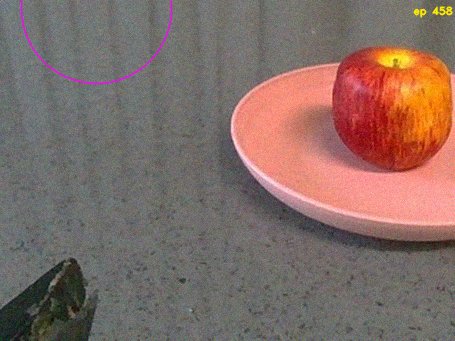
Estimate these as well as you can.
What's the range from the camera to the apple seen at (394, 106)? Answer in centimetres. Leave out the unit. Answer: 30.4
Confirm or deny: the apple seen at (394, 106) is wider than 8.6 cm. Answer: no
